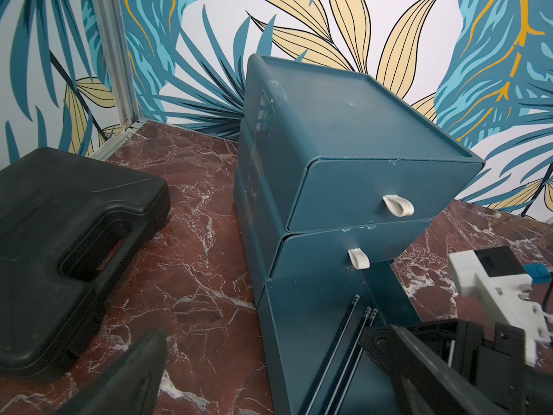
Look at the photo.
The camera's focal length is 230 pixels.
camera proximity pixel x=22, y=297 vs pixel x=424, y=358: pixel x=424, y=358
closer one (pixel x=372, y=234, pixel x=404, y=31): pixel x=372, y=234
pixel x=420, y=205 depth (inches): 9
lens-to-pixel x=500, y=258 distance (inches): 8
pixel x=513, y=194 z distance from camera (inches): 25
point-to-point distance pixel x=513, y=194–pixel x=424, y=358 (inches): 33
